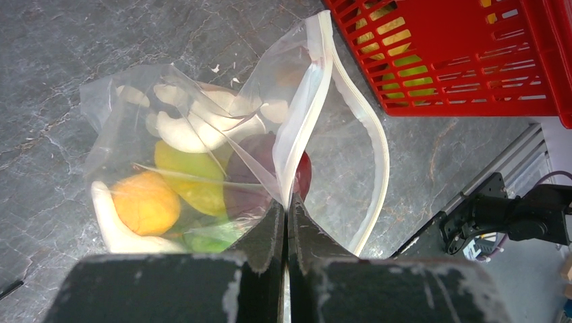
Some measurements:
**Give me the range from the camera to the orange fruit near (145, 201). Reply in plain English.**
That's 257 mm.

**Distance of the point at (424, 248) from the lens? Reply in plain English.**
Roughly 488 mm from the viewpoint.

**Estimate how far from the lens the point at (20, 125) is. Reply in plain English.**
Close to 252 mm.

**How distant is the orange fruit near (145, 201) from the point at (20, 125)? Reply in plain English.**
Roughly 126 mm in a straight line.

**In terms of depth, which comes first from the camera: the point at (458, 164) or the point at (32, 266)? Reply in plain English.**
Going with the point at (32, 266).

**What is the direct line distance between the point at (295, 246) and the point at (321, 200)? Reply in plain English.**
About 314 mm apart.

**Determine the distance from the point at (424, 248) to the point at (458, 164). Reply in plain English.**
About 168 mm.

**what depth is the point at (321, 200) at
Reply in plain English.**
The depth is 394 mm.

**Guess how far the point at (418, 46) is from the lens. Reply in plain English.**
316 mm, roughly.

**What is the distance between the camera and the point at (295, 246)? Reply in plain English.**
I'd estimate 84 mm.

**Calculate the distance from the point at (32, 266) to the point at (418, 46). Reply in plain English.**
Best guess: 431 mm.

